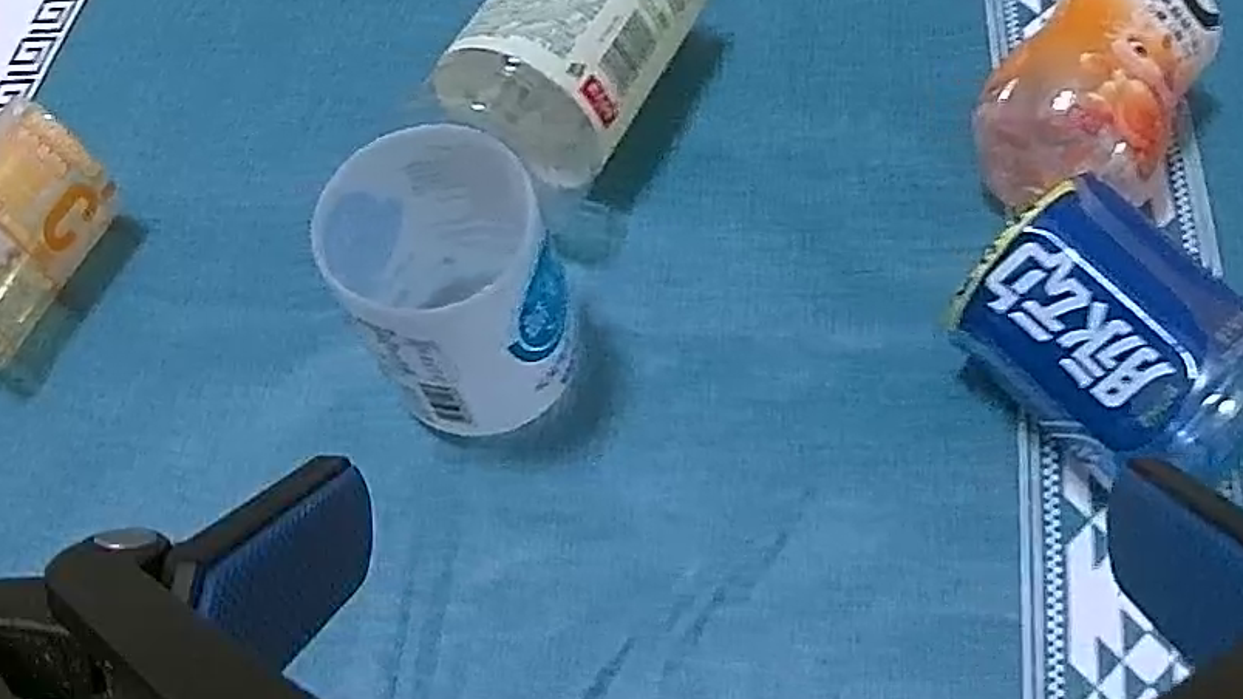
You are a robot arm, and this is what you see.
[request] I'd like to know the width of the white cup. A rough figure will do. Write numbers in words.
[reply] five centimetres
[request] What is the depth value of the teal cloth? A rough figure will do. Write numbers in words.
[reply] thirty-two centimetres
[request] How long would the white cup be if I held it up to a ruler? A rough figure will do. Write numbers in words.
[reply] nine centimetres
